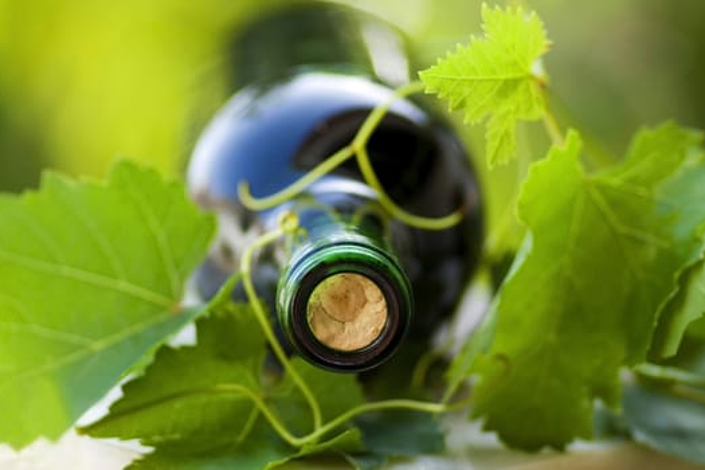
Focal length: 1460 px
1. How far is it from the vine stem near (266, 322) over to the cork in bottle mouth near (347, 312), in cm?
Looks like 5.2 centimetres.
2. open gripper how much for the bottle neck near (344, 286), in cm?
Maybe 2.9 centimetres.
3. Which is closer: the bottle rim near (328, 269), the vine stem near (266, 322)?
The bottle rim is nearer the lens.
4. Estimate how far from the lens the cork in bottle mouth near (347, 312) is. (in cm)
Roughly 32.4 centimetres from the viewpoint.
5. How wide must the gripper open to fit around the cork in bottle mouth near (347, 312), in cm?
Best guess: 1.8 centimetres.
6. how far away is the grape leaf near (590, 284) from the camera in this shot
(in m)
The depth is 0.379 metres.
